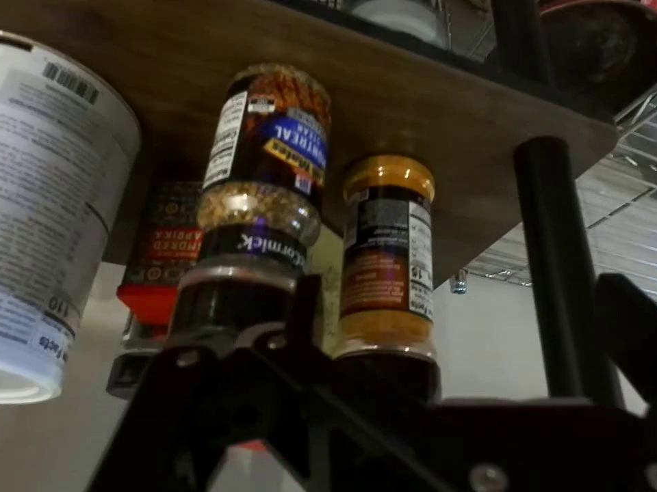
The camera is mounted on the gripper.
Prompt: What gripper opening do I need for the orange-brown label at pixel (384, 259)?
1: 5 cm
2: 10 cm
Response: 1

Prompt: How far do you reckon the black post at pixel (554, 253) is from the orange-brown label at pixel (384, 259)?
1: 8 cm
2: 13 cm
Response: 1

